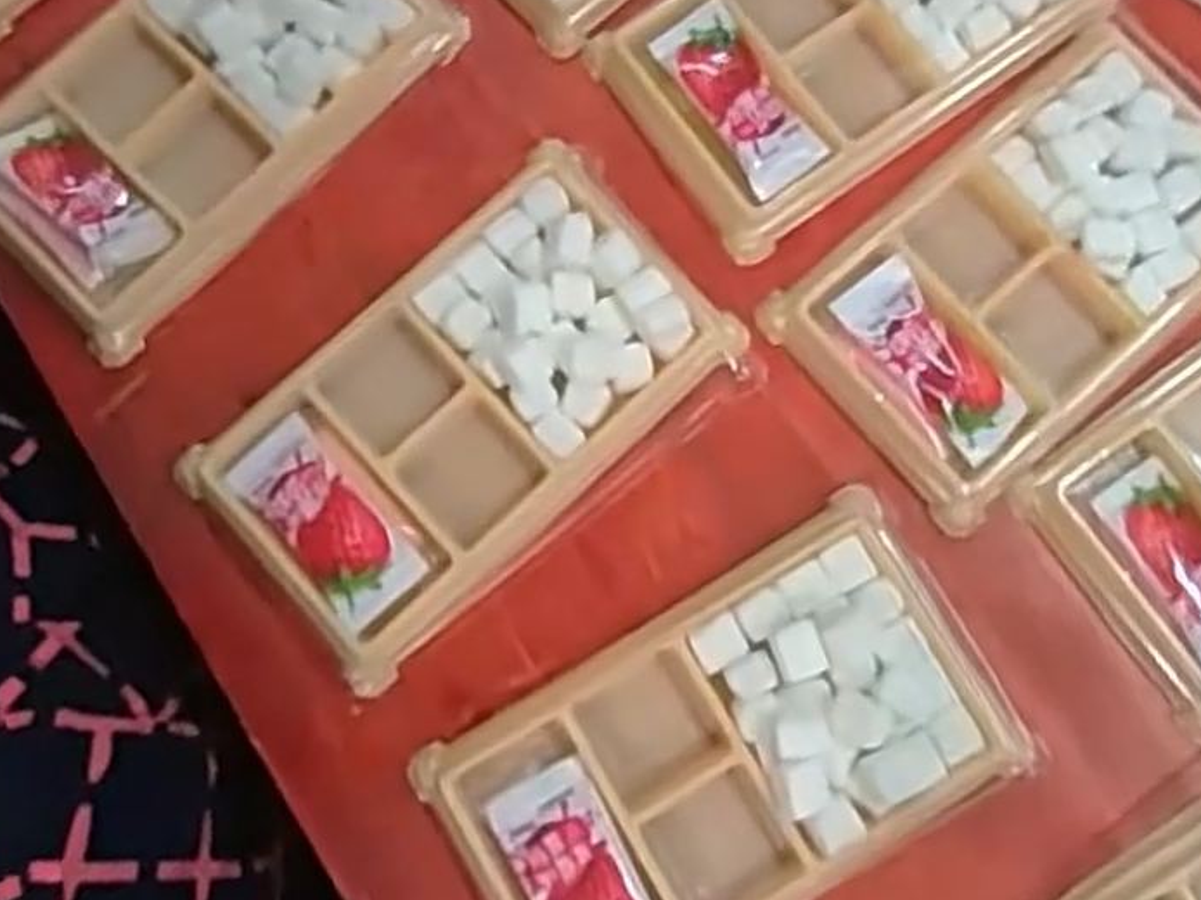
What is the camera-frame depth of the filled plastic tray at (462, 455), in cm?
34.0
